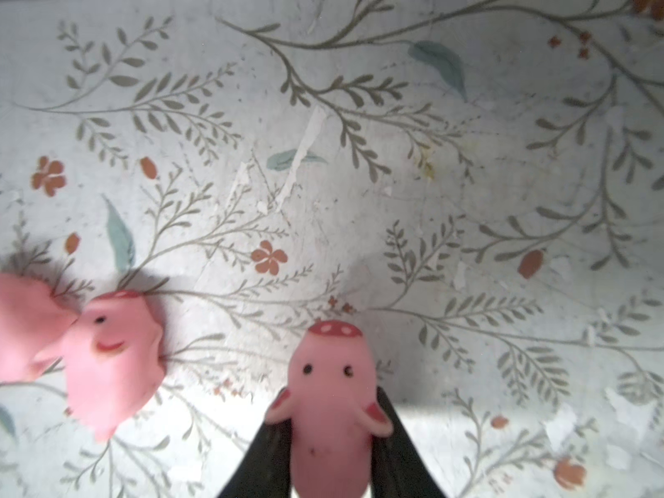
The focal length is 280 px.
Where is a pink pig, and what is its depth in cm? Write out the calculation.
Pixel: (108, 348)
Edge pixels: (75, 323), (150, 398)
Size in the image = √((150 - 75)² + (398 - 323)²) = 106 px
Actual size ≈ 3.9 cm
Distance = focal length · actual size / size in the image = 280 · 3.9 / 106 = 10.3 cm
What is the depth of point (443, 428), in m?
0.114
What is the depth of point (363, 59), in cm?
10.6
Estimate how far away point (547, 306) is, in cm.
10.6
